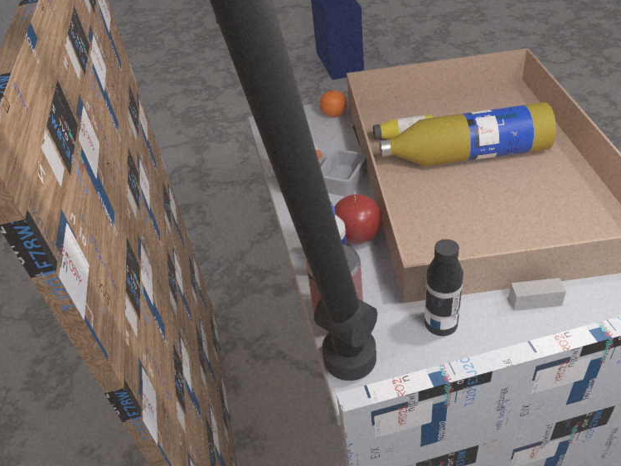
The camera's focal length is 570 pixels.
Comparing the tray located at (343,170) with the block located at (536,293), the nearer to the camera is the block.
The depth at the bottle located at (475,135) is 1.017 m.
The spot at (531,68) is at a depth of 1.226 m.
The distance from the camera to the spot at (231,26) is 0.392 m.
Measured from the camera, the spot at (590,253) is 0.807 m away.
The tray located at (343,170) and the block located at (536,293) sit about 0.448 m from each other.
